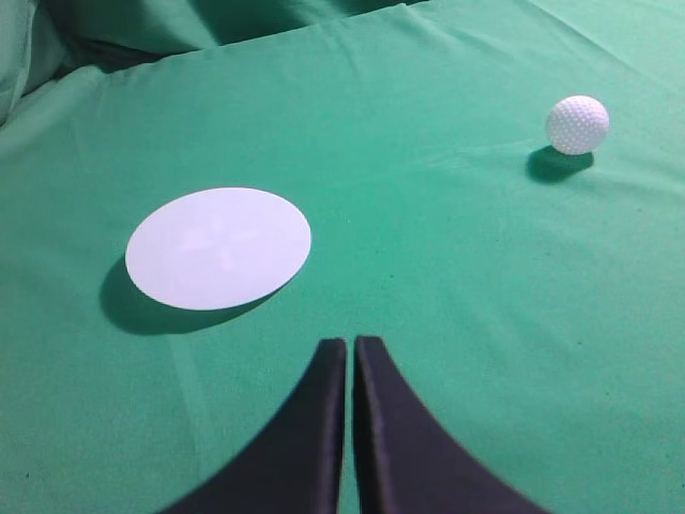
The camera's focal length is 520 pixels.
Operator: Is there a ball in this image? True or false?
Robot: true
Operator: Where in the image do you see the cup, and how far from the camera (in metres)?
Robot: can't see any cup
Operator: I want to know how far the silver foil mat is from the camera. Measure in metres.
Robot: not in view
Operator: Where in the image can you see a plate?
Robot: (218, 247)
